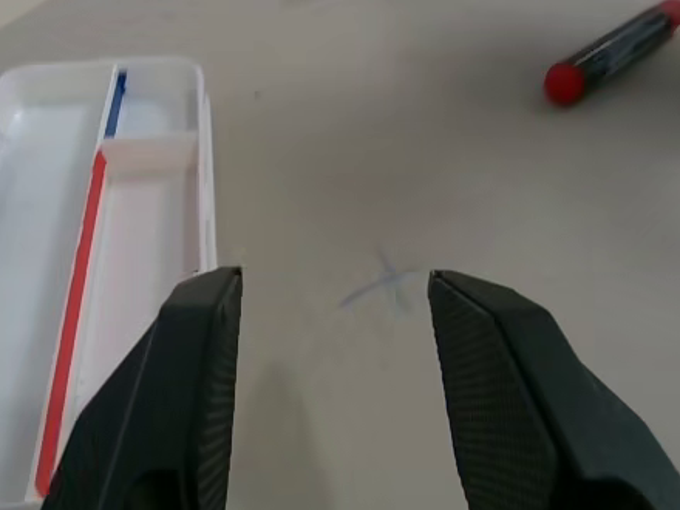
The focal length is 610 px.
Tell me: the spot at pixel <176, 353> or the spot at pixel <258, 108>, which is nearer the camera? Answer in a sentence.
Between the spot at pixel <176, 353> and the spot at pixel <258, 108>, the one that comes first in depth is the spot at pixel <176, 353>.
Find the depth of the spot at pixel <210, 241>. Report lengths in cm. Answer in a sentence.
The estimated depth of the spot at pixel <210, 241> from the camera is 18.9 centimetres.
Q: distance between the spot at pixel <76, 189> and the spot at pixel <176, 353> (cm)? Answer in a sentence.
The straight-line distance between the spot at pixel <76, 189> and the spot at pixel <176, 353> is 16.7 centimetres.
Estimate the distance between the camera and the spot at pixel <76, 189>. Report lengths in cm. Answer in a sentence.
From where the picture was taken, the spot at pixel <76, 189> is about 21.4 centimetres away.
